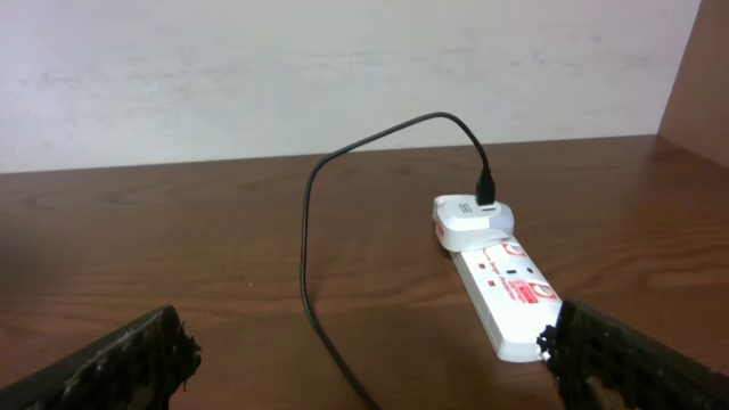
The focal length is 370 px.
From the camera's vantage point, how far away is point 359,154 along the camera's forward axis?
613 mm

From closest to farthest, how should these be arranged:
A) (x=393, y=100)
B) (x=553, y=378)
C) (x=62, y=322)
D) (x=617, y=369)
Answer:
(x=617, y=369) → (x=553, y=378) → (x=62, y=322) → (x=393, y=100)

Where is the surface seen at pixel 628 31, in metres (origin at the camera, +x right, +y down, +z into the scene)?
(0.405, -0.261, 0.555)

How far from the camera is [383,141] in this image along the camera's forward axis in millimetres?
624

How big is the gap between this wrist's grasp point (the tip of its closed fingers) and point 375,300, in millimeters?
245

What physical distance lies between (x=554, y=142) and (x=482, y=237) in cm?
38.8

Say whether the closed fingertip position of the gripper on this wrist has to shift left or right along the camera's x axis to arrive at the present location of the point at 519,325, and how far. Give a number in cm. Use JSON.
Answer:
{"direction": "right", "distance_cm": 11.9}

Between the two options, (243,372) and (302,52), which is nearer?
(243,372)

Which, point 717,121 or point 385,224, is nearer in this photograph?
point 385,224

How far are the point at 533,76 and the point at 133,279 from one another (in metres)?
0.61

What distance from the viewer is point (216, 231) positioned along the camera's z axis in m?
0.44

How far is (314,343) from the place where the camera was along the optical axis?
296 millimetres

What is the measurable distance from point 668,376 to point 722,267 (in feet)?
1.39

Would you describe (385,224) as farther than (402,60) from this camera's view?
No

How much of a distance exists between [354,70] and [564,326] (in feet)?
1.73

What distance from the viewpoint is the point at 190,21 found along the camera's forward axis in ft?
1.67

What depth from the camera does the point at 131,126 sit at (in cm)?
57.9

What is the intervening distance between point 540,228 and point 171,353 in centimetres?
42.0

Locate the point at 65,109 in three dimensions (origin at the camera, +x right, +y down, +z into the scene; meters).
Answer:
(-0.451, -0.142, 0.558)

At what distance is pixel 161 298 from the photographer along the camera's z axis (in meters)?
0.35

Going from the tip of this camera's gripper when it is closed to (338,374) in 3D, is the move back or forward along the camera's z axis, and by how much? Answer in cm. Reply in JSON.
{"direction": "forward", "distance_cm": 17.6}

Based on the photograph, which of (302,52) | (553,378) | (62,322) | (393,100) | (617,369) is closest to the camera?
(617,369)

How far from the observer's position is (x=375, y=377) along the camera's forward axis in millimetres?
267

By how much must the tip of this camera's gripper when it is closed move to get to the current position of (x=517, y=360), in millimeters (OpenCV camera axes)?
(116, 81, 176)

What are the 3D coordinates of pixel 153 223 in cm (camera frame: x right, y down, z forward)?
(-26.2, 2.6, 46.4)

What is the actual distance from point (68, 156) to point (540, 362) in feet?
2.35

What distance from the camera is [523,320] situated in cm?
27.7
